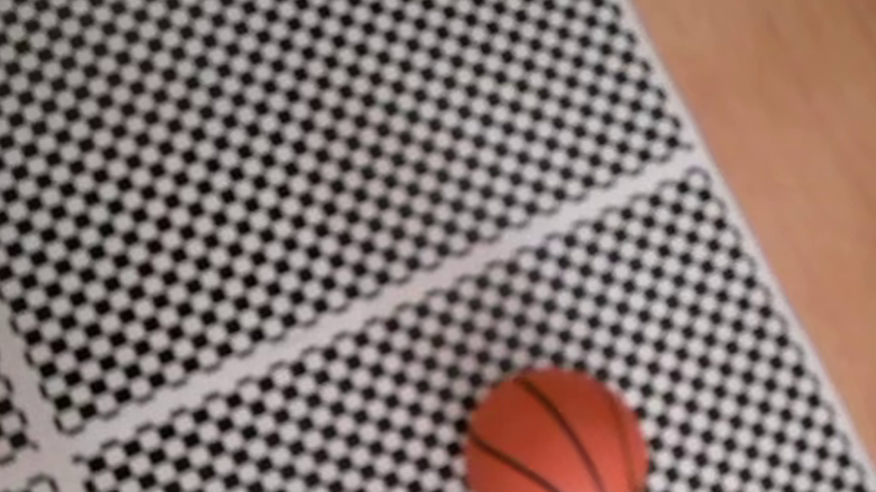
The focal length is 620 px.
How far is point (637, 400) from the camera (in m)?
0.244
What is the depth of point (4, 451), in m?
0.215
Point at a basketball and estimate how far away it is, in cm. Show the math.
Pixel: (554, 451)
Edge pixels: (465, 458), (647, 458)
Apparent size = 647 - 465 = 182 px
Physical size ≈ 6.1 cm
Distance from the camera = focal length × physical size / apparent size = 620 × 6.1 / 182 = 20.8 cm
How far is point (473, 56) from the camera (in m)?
0.236
